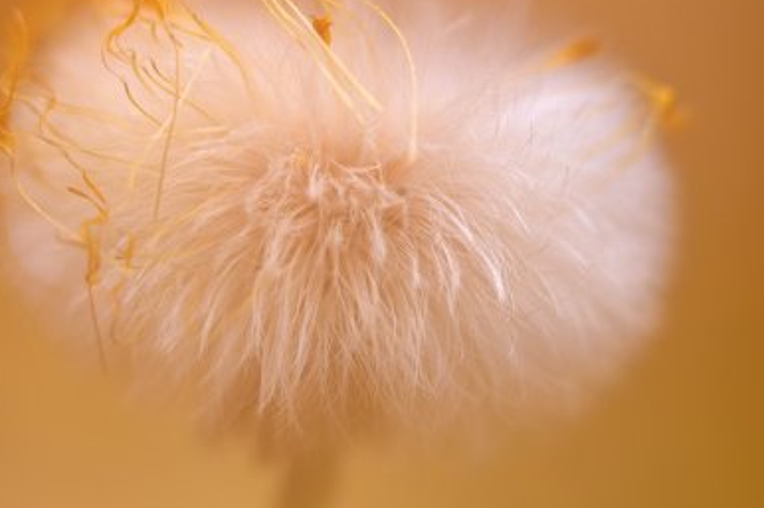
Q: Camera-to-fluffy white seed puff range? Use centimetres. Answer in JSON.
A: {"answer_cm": 6.3}
